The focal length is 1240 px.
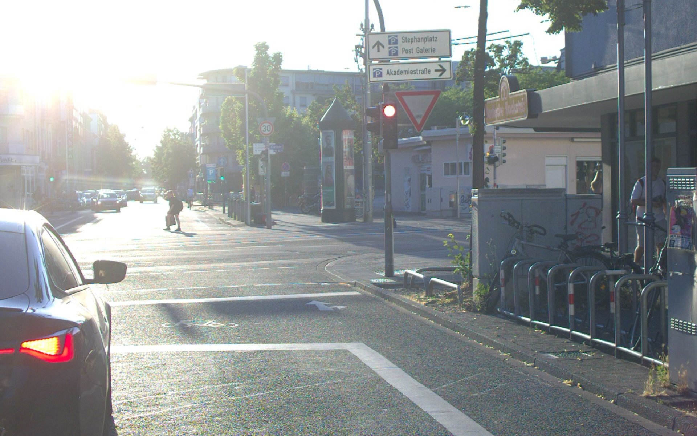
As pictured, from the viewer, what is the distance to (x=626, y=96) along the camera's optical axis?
18827 millimetres

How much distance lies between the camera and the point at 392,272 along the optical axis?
23.0 meters

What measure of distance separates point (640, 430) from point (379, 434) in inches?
68.1

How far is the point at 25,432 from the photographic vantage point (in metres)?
4.63

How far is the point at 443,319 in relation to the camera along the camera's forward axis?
50.0ft

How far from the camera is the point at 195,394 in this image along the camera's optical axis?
949 cm

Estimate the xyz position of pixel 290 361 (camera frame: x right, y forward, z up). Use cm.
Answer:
(-51, 1151, -136)

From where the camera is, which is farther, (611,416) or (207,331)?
(207,331)

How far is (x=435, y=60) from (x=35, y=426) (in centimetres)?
1792

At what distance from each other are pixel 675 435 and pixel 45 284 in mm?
4645

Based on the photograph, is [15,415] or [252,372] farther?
[252,372]

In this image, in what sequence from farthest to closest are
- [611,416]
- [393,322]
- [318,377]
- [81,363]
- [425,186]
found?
[425,186], [393,322], [318,377], [611,416], [81,363]

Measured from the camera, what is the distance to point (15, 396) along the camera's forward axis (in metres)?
4.63

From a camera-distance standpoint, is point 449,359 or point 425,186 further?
point 425,186

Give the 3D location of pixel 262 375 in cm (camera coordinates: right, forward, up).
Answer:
(-71, 1050, -136)

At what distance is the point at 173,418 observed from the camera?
332 inches

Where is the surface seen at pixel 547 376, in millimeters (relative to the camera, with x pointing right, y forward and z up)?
(1717, 10582, -1379)

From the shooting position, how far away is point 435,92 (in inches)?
867

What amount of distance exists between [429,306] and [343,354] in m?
4.46

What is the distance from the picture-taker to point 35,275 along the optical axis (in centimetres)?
537

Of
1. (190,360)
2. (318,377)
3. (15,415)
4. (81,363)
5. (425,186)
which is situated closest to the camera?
(15,415)

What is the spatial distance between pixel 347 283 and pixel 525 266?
6512mm

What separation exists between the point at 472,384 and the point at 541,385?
1.83 ft
